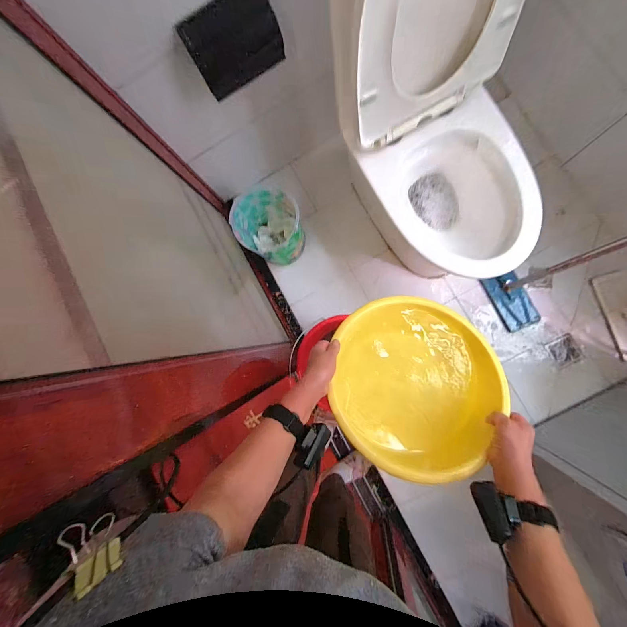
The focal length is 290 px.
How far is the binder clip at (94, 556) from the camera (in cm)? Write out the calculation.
Endpoints: (69, 525), (90, 591)
True span: about 3.9 cm
Apparent span = sqrt((90 - 69)^2 + (591 - 525)^2) = 69 px
Depth = focal length * true span / apparent span = 290 * 3.9 / 69 = 16.4 cm
